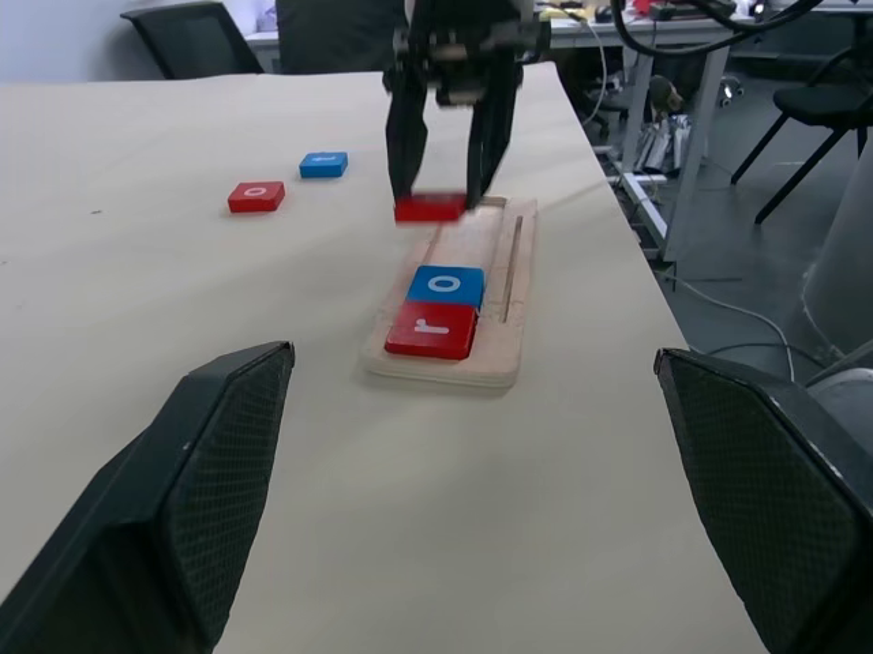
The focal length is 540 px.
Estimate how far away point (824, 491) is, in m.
0.060
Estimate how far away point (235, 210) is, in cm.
33.1
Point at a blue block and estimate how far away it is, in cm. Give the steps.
Position in the image: (441, 285)
Opposite edges: (412, 281), (483, 289)
Size in pixels = √((483 − 412)² + (289 − 281)²) = 71 px
Physical size ≈ 3.1 cm
Depth = focal length × physical size / size in pixels = 540 × 3.1 / 71 = 23.6 cm
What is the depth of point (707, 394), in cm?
8.4
